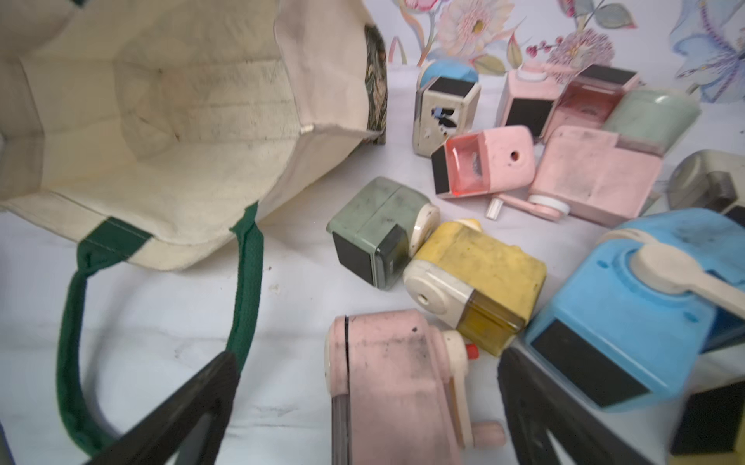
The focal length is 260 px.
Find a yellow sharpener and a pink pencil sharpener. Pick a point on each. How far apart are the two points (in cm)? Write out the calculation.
Yellow sharpener: at (472, 278), depth ≈ 17.8 cm
Pink pencil sharpener: at (485, 162), depth ≈ 23.2 cm
Difference in the image plane ≈ 9.3 cm
Depth difference = 23.2 - 17.8 = 5.4 cm
Straight-line distance = √(difference in the image plane² + depth difference²) = √(9.3² + 5.4²) = 10.8 cm
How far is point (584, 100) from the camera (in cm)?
28.6
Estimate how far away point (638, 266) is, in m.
0.144
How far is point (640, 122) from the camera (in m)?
0.239
